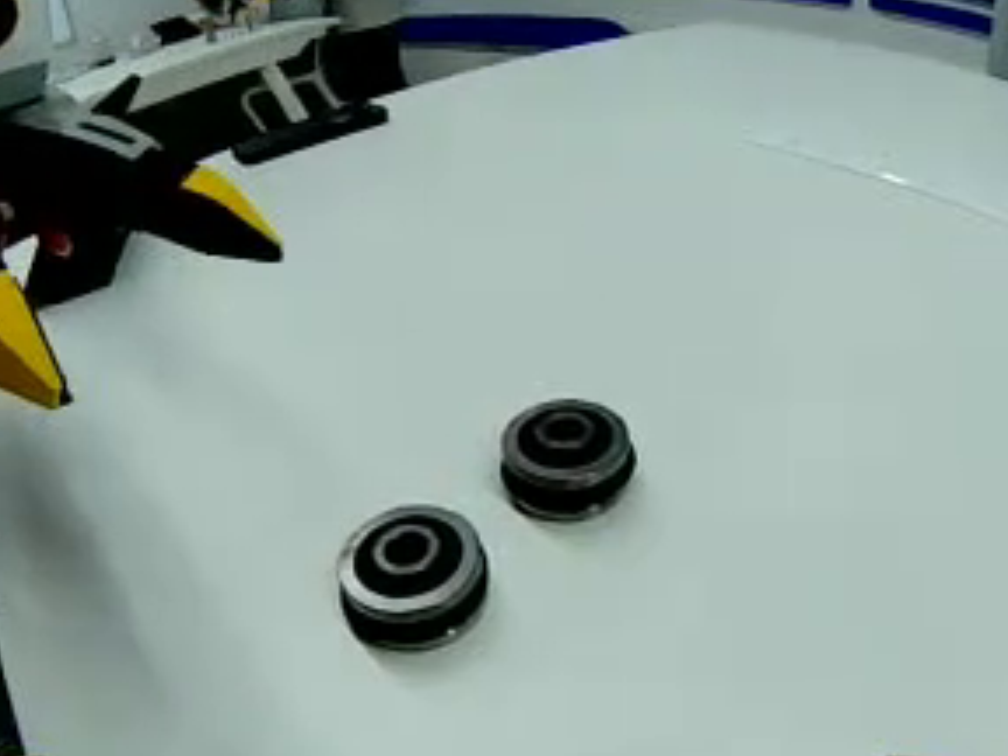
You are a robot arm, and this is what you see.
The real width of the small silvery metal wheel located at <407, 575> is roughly 0.041 meters.
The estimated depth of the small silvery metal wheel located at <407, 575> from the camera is 0.198 meters.
